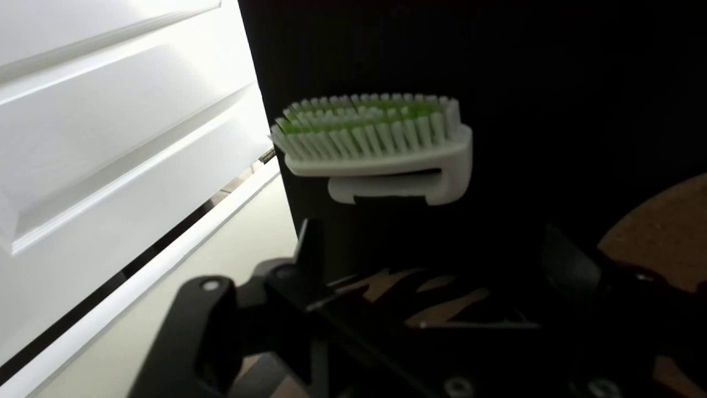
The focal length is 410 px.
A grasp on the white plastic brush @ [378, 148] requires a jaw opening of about 6 centimetres.
